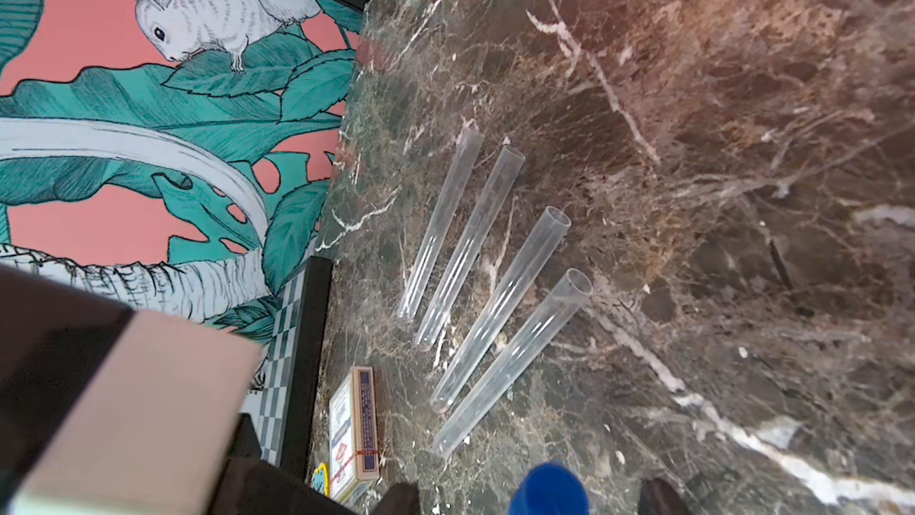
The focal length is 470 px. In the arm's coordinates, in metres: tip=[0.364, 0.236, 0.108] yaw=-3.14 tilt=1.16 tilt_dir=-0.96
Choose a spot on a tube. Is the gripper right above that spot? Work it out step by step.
Tube: pixel (511, 159)
Going straight down, the gripper lands at: (524, 496)
Gap right in the image ≈ -0.114 m
Gap up in the image ≈ 0.152 m
Image right, in the arm's axes = (cos(yaw), sin(yaw)) = (cos(-3.14), sin(-3.14)) = (-1.000, -0.002)
Image up, in the arm's axes = (-sin(yaw), cos(yaw)) = (0.002, -1.000)
Move = gap right · image right + gap up · image up = -0.114 · (-1.000, -0.002) + 0.152 · (0.002, -1.000) = (0.114, -0.152) m
New position = tip + move = (0.364, 0.236) + (0.114, -0.152) = (0.478, 0.084) m
Length of the move = √(0.114² + (-0.152)²) = 0.190 m
Lined up (within 0.02 m)? 0.190 ≥ 0.02, so no
